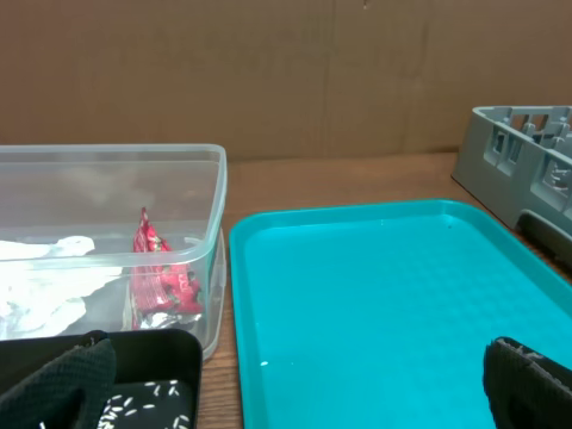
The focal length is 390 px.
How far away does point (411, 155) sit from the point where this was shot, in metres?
Around 0.636 metres.
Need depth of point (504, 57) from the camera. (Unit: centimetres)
Around 58.3 centimetres.
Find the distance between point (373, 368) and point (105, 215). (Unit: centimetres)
Roughly 29.8 centimetres in a straight line.
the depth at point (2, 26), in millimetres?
Its depth is about 483 millimetres.
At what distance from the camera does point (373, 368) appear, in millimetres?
283 millimetres from the camera.
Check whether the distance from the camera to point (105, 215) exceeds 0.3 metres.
yes
